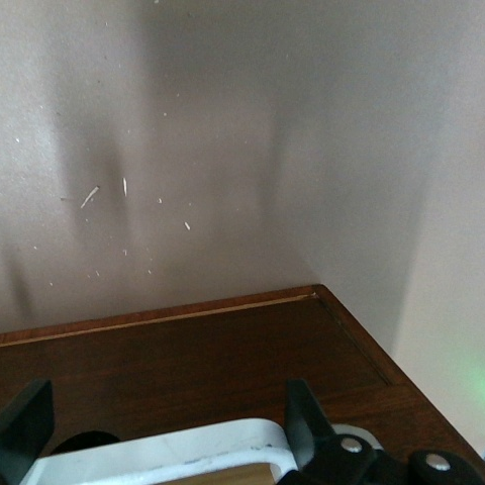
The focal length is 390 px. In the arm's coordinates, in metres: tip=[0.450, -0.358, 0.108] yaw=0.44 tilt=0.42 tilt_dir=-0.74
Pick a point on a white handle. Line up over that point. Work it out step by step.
White handle: pixel (171, 456)
Spot straight below the gripper: (168, 394)
Offset right in the image ≈ -0.002 m
Offset up in the image ≈ 0.004 m
Image right, in the arm's axes = (cos(yaw), sin(yaw)) = (cos(0.44), sin(0.44)) = (0.905, 0.426)
Image up, in the arm's axes = (-sin(yaw), cos(yaw)) = (-0.426, 0.905)
Move = offset right * image right + offset up * image up = -0.002 * (0.905, 0.426) + 0.004 * (-0.426, 0.905) = (-0.004, 0.003) m
Target = tip + move = (0.450, -0.358) + (-0.004, 0.003) = (0.446, -0.355) m
Length of the move = sqrt((-0.004)^2 + 0.003^2) = 0.005 m
Lined up to begin with (within 0.02 m)? 0.005 < 0.02, so yes
